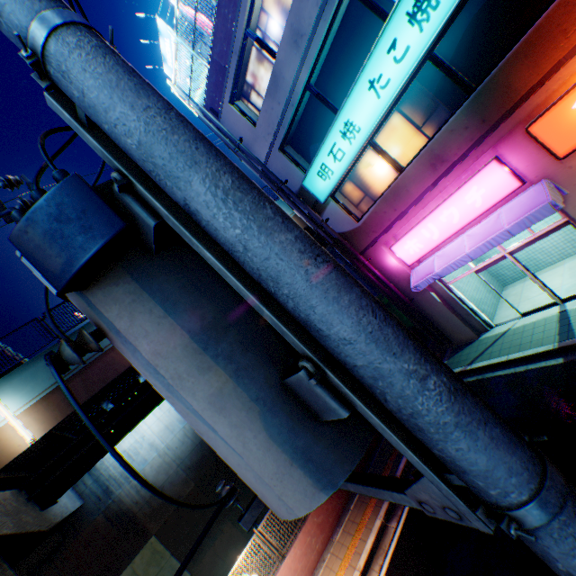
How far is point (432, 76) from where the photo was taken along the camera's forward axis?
8352 mm

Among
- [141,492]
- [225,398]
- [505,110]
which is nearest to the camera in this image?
[225,398]

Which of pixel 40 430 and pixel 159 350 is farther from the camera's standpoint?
pixel 40 430

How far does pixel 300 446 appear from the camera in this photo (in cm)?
114

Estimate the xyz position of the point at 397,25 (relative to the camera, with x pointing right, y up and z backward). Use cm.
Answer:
(288, 692, -759)

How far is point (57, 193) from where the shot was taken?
1076 mm

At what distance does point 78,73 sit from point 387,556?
10.9 metres

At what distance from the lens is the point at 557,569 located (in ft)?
2.41

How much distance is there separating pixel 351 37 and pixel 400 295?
9.27m

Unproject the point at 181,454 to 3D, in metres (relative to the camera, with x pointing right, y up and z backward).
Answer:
(-6.78, -10.62, -18.31)

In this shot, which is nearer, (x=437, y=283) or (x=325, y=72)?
(x=325, y=72)

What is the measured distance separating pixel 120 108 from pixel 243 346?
2.90ft

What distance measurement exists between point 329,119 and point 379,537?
13.8 m

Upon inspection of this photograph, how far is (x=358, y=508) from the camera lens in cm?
960

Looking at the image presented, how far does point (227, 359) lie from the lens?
118 cm

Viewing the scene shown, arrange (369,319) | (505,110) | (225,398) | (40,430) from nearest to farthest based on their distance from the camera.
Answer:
(369,319) < (225,398) < (505,110) < (40,430)

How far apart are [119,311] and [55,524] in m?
16.2

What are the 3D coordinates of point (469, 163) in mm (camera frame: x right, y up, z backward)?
(5318, 3655, -8445)

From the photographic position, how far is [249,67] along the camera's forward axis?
1161 centimetres

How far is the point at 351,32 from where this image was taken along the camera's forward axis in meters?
8.91

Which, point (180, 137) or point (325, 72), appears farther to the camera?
point (325, 72)

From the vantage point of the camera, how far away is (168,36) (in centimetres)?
1399

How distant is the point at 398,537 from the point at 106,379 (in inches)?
439
